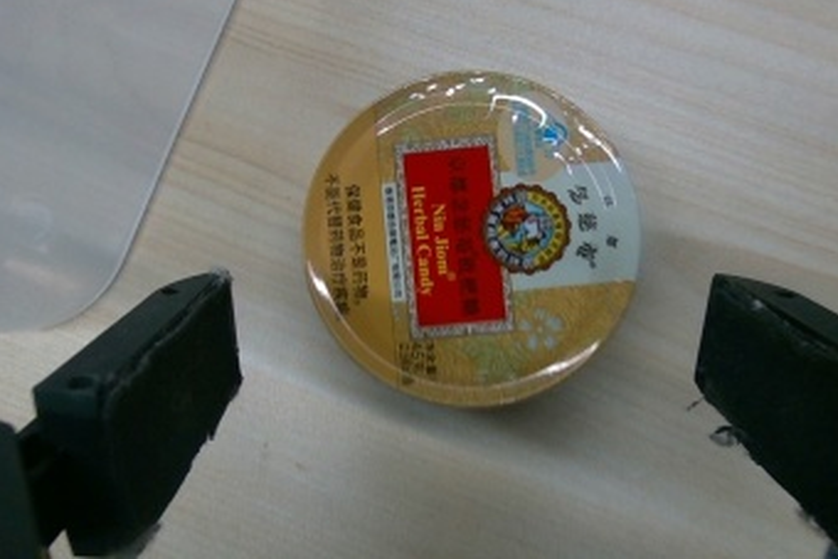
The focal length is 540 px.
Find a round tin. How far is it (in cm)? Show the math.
Position in the image: (471, 235)
Edges: (354, 356), (591, 119)
Apparent span = sqrt((591 - 354)^2 + (356 - 119)^2) = 335 px
Real span: about 6.9 cm
Depth = focal length * real span / apparent span = 540 * 6.9 / 335 = 11.1 cm
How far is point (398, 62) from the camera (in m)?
0.14
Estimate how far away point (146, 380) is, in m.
0.07
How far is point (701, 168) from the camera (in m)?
0.13
